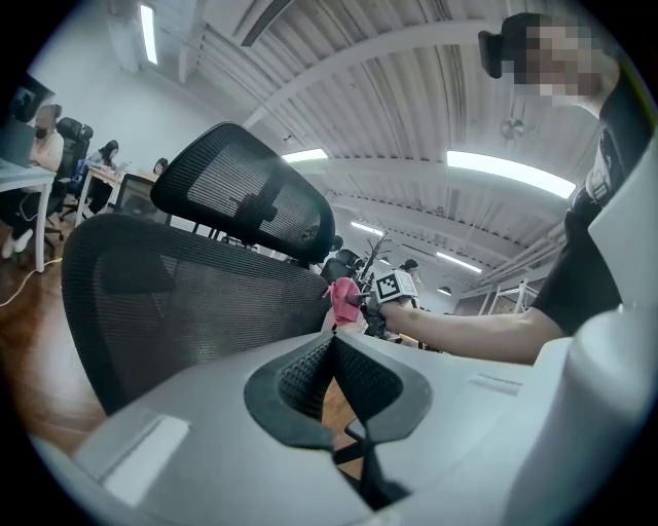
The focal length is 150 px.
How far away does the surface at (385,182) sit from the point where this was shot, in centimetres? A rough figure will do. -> ~279 cm.
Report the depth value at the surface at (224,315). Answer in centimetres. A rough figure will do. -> ~23 cm.
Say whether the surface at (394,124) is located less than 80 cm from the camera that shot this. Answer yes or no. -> No.
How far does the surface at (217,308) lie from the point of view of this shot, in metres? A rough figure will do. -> ~0.22 m.
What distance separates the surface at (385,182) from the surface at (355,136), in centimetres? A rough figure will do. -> ~111 cm.
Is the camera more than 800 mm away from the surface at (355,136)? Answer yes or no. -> Yes.
